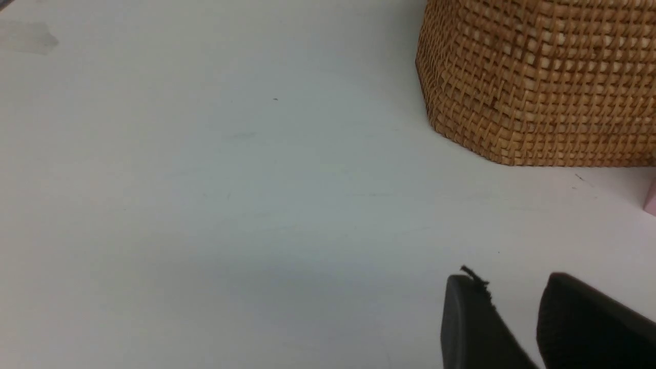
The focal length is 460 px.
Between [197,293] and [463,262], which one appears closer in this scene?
[197,293]

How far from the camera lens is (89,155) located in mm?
301

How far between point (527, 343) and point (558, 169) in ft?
0.473

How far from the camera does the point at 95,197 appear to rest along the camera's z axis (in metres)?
0.276

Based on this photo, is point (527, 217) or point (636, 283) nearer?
point (636, 283)

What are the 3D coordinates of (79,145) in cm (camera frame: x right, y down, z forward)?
(-16.6, -3.0, 30.8)

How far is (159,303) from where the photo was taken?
0.751 feet

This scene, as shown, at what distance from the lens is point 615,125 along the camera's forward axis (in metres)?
0.296

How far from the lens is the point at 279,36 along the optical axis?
17.09 inches

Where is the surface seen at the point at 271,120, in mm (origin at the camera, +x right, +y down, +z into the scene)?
(-44, -51, 341)

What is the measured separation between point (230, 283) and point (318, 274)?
46 mm

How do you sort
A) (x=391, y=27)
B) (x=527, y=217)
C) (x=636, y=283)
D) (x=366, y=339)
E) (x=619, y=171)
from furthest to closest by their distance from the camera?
(x=391, y=27)
(x=619, y=171)
(x=527, y=217)
(x=636, y=283)
(x=366, y=339)

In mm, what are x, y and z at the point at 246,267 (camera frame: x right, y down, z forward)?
(-45, 41, 248)

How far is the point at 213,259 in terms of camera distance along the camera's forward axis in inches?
9.84

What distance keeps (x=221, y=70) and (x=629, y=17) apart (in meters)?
0.285

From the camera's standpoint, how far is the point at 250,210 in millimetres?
276

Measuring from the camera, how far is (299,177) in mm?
300

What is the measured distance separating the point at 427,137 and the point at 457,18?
83 mm

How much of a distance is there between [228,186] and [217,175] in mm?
13

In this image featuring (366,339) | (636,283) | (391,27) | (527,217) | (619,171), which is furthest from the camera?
(391,27)

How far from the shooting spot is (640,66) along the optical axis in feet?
0.877

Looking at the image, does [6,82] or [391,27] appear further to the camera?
[391,27]

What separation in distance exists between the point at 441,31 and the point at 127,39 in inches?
10.70
